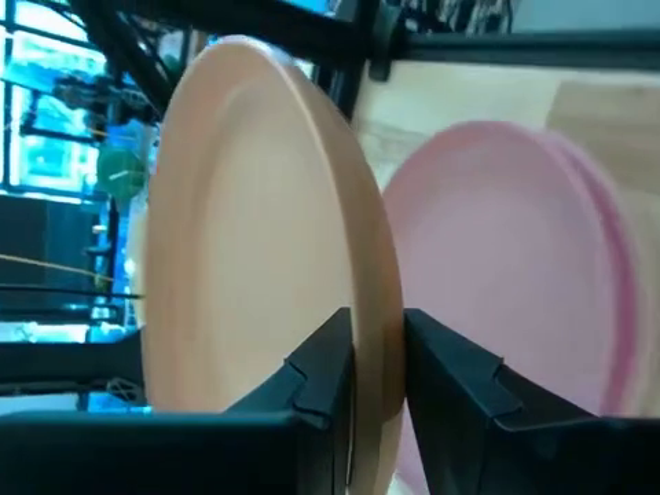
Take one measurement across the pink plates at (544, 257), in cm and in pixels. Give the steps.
True size ≈ 16.8 cm
Edge pixels: (397, 170), (655, 322)
Apparent size = √((655 - 397)² + (322 - 170)²) = 299 px
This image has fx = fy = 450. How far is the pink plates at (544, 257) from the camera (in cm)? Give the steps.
Depth = focal length × true size / apparent size = 450 × 16.8 / 299 = 25.3 cm
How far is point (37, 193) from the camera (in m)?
3.633
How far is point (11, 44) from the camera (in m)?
3.301
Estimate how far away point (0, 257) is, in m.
3.664
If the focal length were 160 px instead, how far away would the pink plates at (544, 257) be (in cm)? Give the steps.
Depth = focal length × true size / apparent size = 160 × 16.8 / 299 = 9.0 cm
